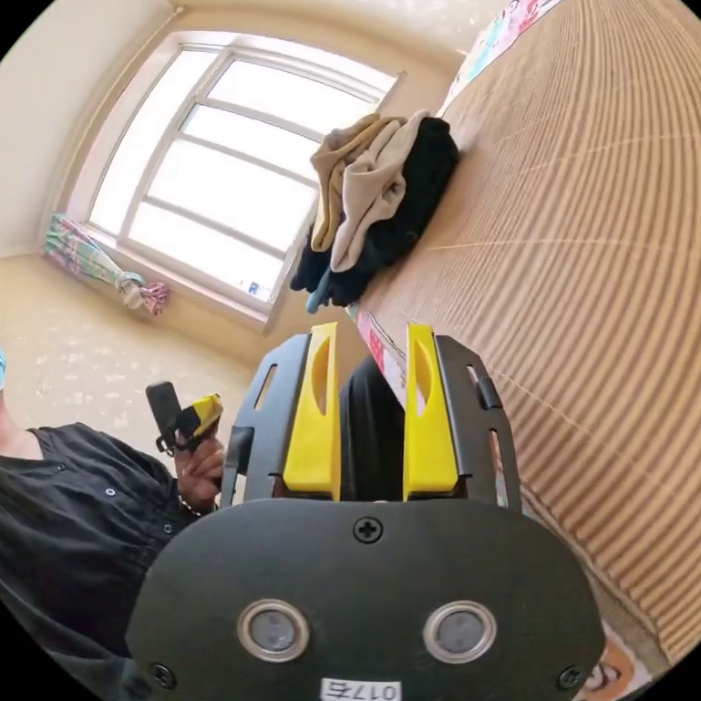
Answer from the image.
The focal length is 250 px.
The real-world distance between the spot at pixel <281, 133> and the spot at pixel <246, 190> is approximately 0.5 meters.
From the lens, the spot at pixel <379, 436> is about 0.4 meters away.
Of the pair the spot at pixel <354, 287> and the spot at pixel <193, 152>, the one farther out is the spot at pixel <193, 152>.
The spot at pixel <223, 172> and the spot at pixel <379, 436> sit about 2.0 meters from each other.
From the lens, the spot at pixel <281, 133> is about 1.4 meters away.
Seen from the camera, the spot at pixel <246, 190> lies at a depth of 1.5 meters.
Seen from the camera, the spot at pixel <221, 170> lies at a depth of 1.5 meters.
